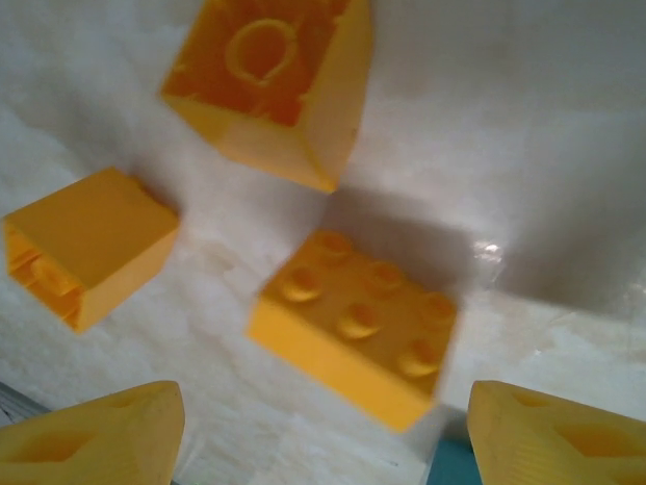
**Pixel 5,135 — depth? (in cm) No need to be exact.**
17 cm.

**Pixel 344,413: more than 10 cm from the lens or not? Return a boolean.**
True

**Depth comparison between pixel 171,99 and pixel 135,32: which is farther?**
Pixel 135,32.

